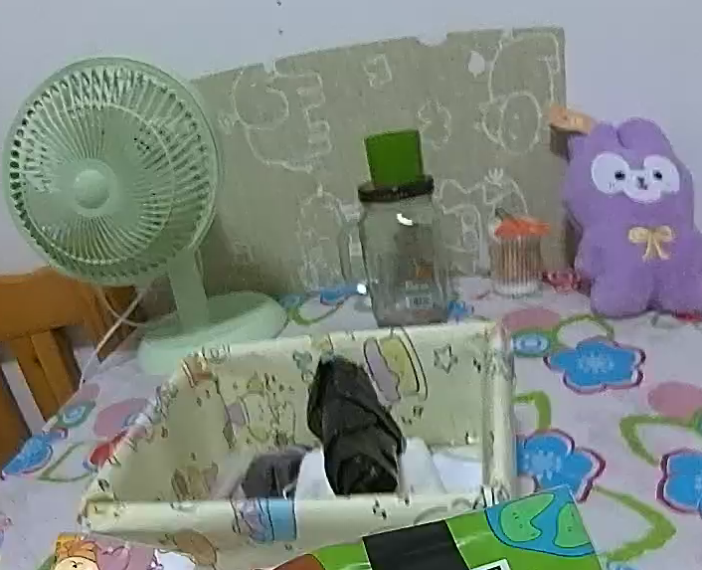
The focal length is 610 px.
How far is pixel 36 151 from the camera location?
498 millimetres

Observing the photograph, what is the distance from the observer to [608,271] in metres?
0.54

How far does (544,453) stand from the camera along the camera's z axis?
1.212 feet

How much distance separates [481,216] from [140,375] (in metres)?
0.41

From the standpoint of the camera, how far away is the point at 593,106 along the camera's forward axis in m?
0.62

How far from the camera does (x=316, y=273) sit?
2.436 ft

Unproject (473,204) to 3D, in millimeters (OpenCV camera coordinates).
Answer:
(135, -94, 683)

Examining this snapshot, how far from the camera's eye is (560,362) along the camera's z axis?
0.48m

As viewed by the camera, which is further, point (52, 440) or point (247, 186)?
point (247, 186)

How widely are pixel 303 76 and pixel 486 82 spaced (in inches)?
7.80

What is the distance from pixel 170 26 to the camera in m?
0.66

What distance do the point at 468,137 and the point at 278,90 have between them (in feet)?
0.71

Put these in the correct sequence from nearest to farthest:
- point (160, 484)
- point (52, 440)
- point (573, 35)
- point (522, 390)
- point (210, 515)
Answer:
point (210, 515)
point (160, 484)
point (522, 390)
point (52, 440)
point (573, 35)

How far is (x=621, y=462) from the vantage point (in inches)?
13.60

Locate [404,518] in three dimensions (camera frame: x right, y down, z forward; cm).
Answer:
(1.9, 8.5, 21.2)

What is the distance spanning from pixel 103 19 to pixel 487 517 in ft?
2.47

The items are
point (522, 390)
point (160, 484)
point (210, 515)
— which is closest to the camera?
point (210, 515)

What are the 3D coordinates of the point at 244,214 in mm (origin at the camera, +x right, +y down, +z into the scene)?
(-129, -88, 733)

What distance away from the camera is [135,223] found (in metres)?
0.51

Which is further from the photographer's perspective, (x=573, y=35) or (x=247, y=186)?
(x=247, y=186)

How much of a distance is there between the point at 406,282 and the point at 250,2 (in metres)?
0.37

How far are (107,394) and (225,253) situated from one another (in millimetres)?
235

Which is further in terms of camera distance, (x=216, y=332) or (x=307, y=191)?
(x=307, y=191)
